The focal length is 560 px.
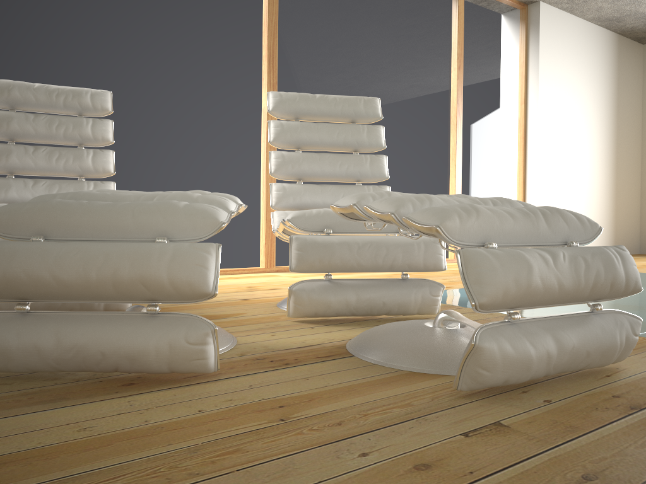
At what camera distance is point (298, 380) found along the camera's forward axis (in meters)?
1.23

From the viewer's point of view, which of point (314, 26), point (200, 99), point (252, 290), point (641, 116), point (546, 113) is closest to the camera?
point (252, 290)

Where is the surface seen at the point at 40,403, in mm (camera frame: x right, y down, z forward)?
(-537, 338, 1062)

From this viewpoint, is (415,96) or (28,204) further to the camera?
(415,96)

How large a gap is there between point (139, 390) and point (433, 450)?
2.02 feet

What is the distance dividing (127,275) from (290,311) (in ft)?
2.74

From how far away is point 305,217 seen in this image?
1.97 meters

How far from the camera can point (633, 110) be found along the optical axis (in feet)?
21.0

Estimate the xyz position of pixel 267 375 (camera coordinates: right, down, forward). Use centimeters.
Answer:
(-13, 34, 127)

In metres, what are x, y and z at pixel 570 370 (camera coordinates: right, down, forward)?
(0.55, 0.32, 1.24)

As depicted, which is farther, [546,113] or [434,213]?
[546,113]

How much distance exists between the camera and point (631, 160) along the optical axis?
21.0 ft

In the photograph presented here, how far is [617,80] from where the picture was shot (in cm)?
619

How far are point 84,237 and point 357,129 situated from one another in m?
1.60

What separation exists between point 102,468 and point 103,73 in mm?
2724

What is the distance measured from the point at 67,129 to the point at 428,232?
196 cm

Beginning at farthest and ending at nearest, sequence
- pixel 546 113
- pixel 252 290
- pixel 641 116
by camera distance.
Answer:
pixel 641 116 → pixel 546 113 → pixel 252 290

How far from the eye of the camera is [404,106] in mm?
4452

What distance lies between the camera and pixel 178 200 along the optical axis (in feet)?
4.80

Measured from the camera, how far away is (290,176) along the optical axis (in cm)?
255

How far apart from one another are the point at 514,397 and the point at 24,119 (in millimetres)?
2297

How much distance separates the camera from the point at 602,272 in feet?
4.10

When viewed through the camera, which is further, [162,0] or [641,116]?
[641,116]
